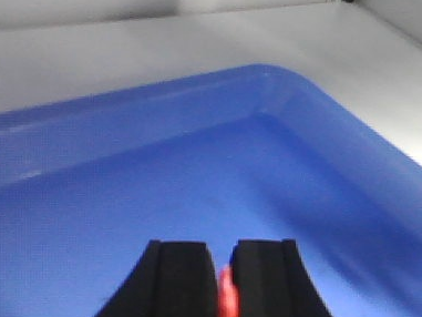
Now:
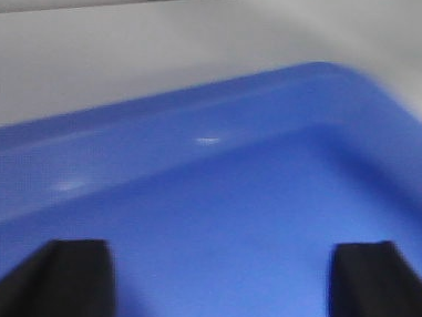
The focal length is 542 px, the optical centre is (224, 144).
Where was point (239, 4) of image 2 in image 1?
[195, 22]
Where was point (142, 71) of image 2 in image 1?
[113, 76]
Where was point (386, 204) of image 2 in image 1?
[316, 175]
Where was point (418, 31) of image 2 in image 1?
[350, 43]
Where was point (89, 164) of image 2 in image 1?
[73, 144]
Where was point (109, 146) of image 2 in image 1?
[89, 130]
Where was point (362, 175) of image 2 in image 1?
[298, 154]
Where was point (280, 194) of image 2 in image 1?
[230, 168]
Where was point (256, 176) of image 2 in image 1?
[210, 155]
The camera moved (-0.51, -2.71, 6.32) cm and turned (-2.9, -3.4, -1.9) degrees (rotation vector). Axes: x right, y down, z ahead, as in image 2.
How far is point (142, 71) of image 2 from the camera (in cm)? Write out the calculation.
Same point in image 1: (113, 76)
Lens distortion: small
Corrected for the turn = (113, 76) rotated by (2.9, 3.4, 1.9) degrees = (148, 46)
Parallax in y = 46 - 71 = -25 px
Pixels from centre = 46 - 144 = -98 px
Depth = (focal length · move down - pixels from centre · move ahead) / parallax = (542 · (-2.71) - (-98) · 6.32) / (-25) = (-1468.82 - (-619.36)) / (-25) = -849.46 / (-25) = 34.0 cm
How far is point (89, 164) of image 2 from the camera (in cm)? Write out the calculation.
Same point in image 1: (73, 144)
Lens distortion: small
Corrected for the turn = (73, 144) rotated by (2.9, 3.4, 1.9) degrees = (107, 112)
Parallax in y = 112 - 164 = -52 px
Pixels from centre = 112 - 144 = -32 px
Depth = (focal length · move down - pixels from centre · move ahead) / parallax = (542 · (-2.71) - (-32) · 6.32) / (-52) = (-1468.82 - (-202.24)) / (-52) = -1266.58 / (-52) = 24.4 cm
